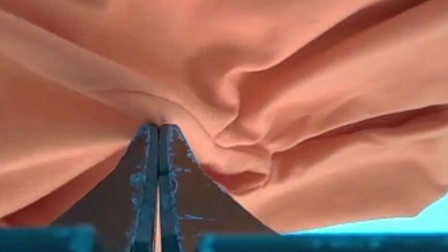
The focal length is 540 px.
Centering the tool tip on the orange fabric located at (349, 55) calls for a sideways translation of 7.1 cm right.
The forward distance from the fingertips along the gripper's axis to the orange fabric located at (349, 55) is 5.1 cm.
